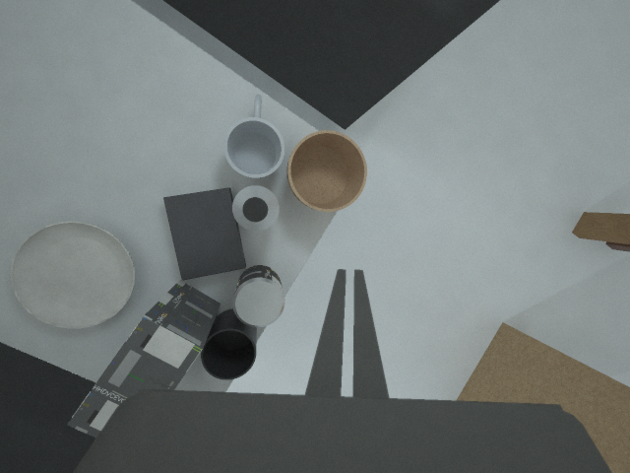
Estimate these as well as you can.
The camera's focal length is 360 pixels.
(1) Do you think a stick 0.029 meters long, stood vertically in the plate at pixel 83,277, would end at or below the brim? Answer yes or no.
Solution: No.
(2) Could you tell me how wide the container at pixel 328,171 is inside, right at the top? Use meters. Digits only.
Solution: 0.112
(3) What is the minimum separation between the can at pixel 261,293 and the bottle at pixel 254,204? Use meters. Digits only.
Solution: 0.069
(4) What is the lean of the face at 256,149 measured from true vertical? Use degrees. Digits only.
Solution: 90
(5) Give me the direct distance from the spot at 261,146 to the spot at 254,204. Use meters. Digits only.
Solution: 0.204
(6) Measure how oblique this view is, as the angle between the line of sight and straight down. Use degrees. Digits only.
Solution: 10
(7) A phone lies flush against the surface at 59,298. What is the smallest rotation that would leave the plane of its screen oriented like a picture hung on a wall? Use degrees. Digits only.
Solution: 89
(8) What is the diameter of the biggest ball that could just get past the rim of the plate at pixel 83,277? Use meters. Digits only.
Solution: 0.160
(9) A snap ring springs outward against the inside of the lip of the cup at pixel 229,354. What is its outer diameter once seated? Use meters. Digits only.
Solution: 0.072
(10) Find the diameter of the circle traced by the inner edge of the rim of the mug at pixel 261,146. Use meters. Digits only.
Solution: 0.078
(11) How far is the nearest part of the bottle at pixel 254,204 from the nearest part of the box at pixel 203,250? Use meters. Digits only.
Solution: 0.005
